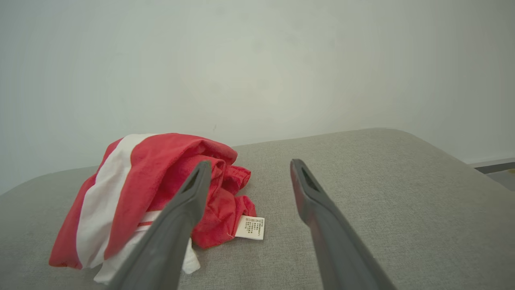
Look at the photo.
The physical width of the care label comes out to 3.0 cm.
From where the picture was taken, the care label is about 23.3 cm away.
